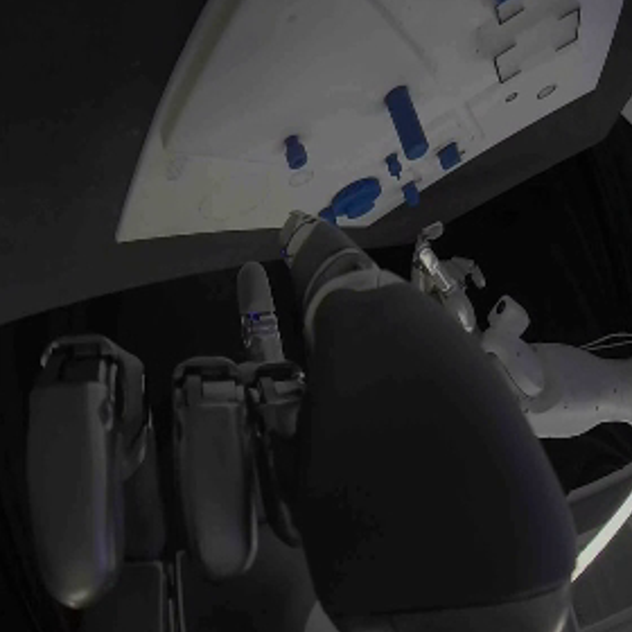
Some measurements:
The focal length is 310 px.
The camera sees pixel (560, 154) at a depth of 49.2 centimeters.
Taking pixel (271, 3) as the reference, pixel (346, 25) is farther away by 2.3 centimeters.
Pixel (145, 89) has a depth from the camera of 12.7 centimeters.
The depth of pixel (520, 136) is 35.0 centimeters.
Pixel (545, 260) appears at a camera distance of 97.3 centimeters.
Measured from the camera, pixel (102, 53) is 9.7 centimeters away.
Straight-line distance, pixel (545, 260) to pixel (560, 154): 61.4 centimeters.
